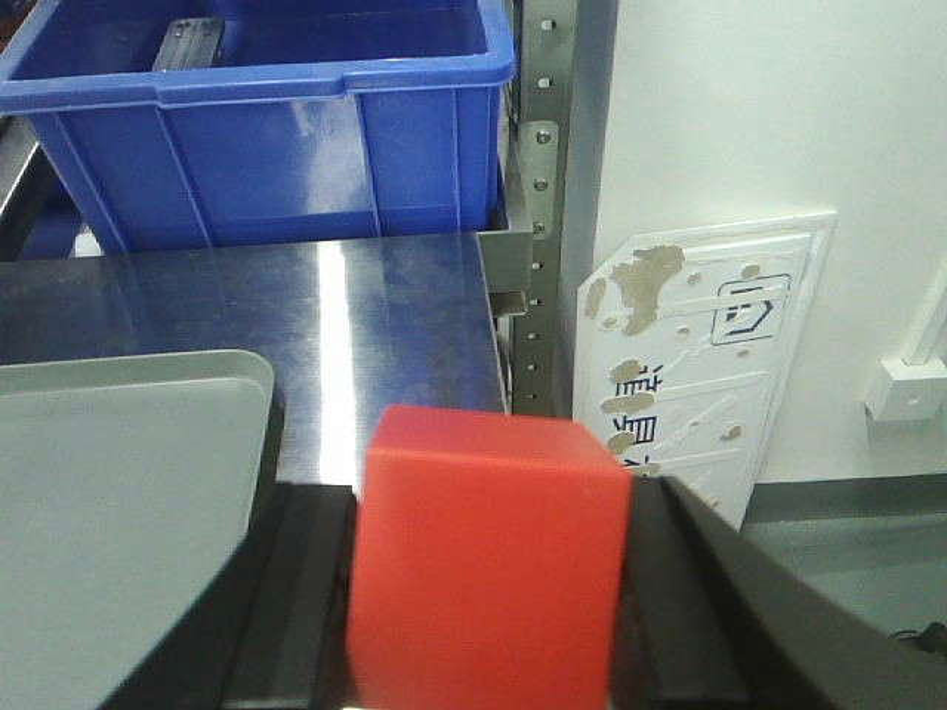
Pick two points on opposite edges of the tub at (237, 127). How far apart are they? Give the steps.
Actual size ≈ 31.7 cm
Opposite edges: (30, 127), (497, 127)
Apparent size = 497 − 30 = 467 px
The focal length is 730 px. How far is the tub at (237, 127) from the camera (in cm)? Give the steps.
Depth = focal length × actual size / apparent size = 730 × 31.7 / 467 = 49.6 cm
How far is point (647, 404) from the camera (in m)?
1.02
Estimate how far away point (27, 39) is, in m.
0.52
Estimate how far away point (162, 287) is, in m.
0.54
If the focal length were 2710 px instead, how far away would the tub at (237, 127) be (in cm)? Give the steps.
Depth = focal length × actual size / apparent size = 2710 × 31.7 / 467 = 184.0 cm
